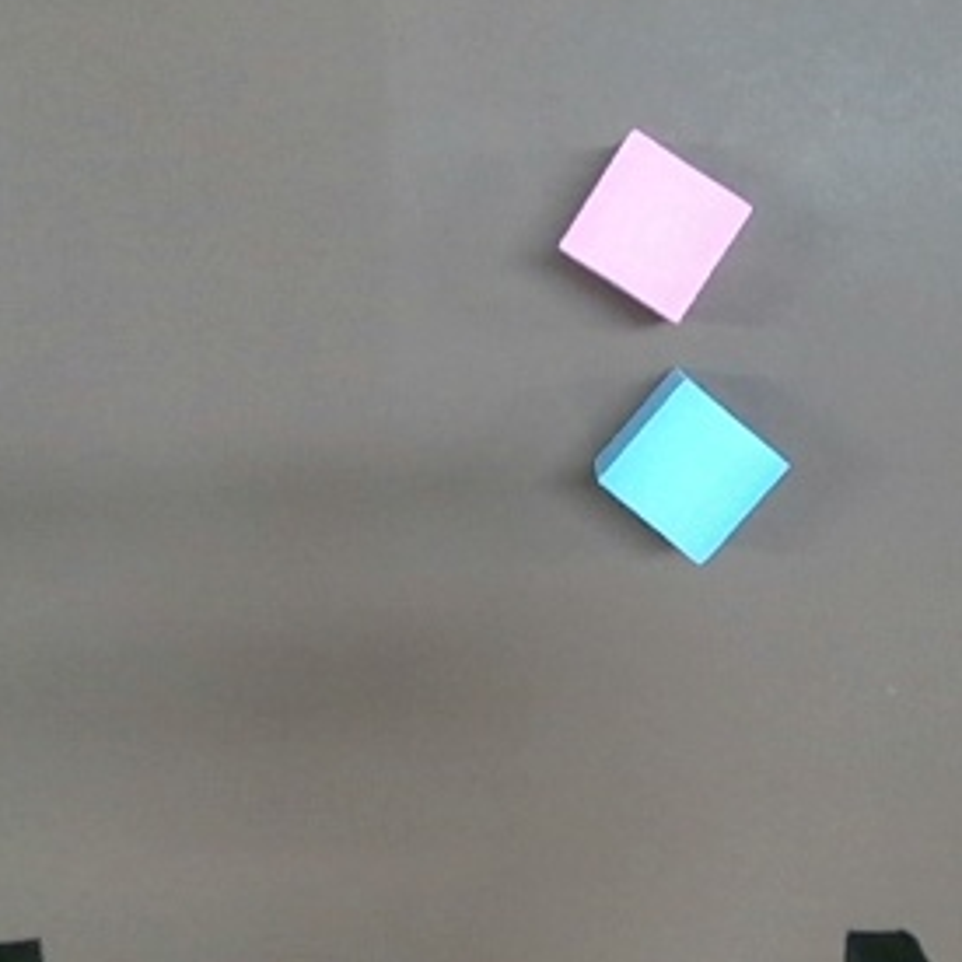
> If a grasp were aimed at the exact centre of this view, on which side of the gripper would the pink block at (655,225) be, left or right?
Right.
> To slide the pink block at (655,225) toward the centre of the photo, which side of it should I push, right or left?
Right.
